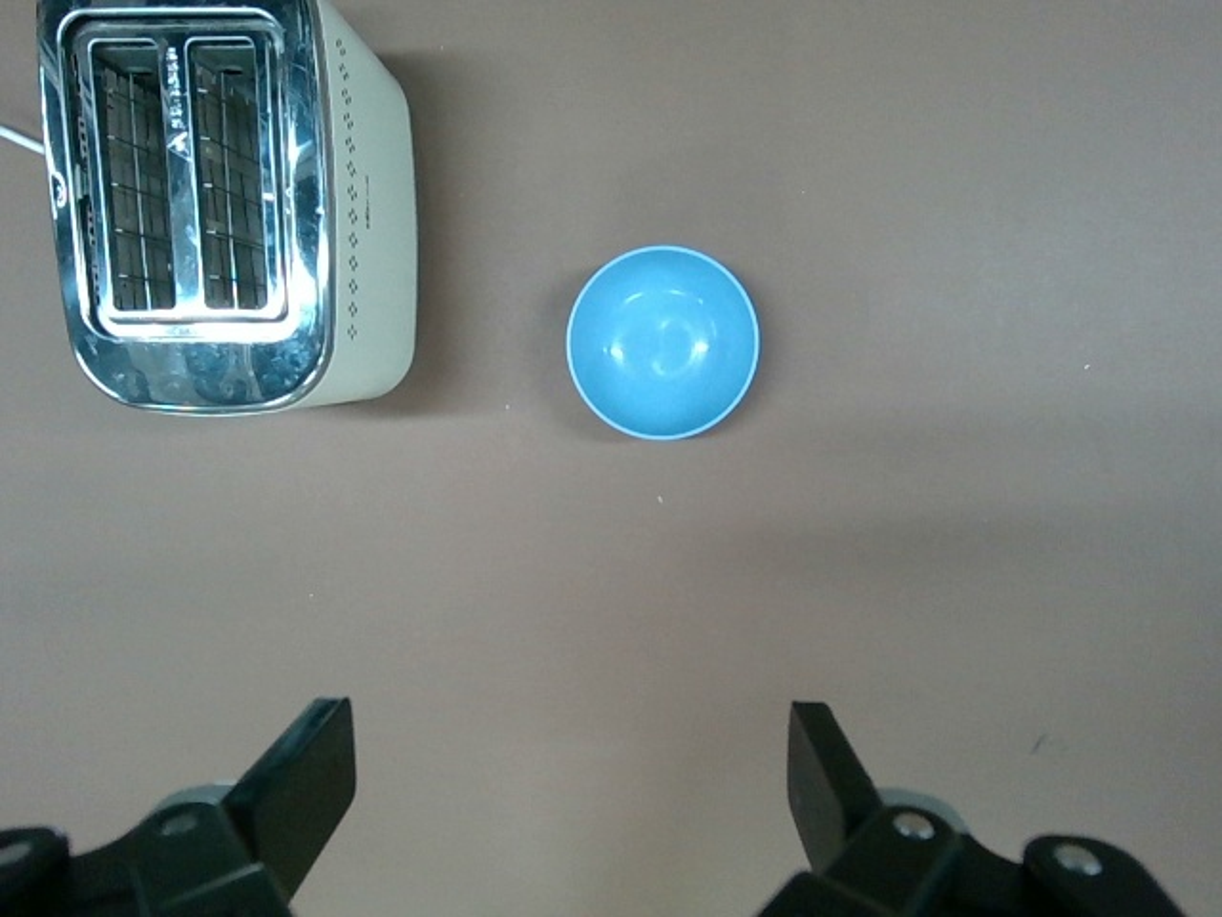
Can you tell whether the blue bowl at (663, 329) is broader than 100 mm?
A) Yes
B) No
A
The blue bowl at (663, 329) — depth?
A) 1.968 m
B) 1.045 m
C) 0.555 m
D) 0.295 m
C
